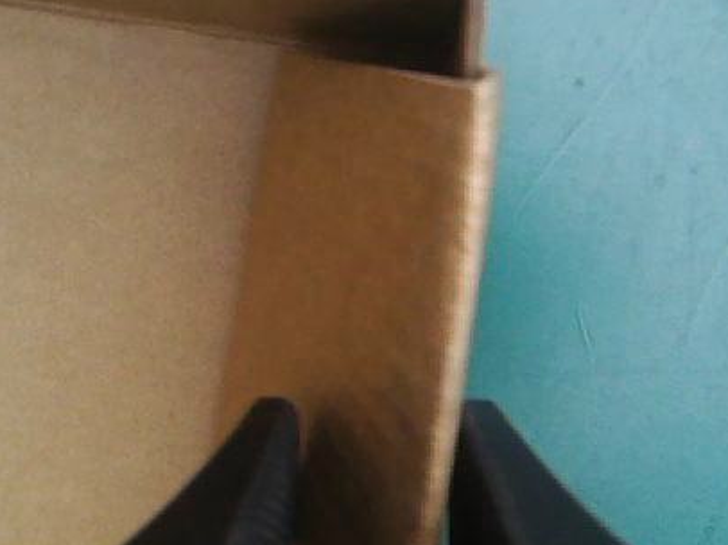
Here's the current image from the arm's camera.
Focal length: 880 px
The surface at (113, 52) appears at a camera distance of 0.167 metres.
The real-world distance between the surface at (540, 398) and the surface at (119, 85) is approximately 0.110 metres.
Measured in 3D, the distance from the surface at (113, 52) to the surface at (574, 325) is 0.110 metres.
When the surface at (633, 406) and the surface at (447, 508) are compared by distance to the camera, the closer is the surface at (447, 508).
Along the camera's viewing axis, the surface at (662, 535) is 0.201 metres out.
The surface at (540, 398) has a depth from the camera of 0.196 metres.
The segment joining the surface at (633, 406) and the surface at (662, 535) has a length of 0.031 metres.
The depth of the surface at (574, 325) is 0.193 metres.
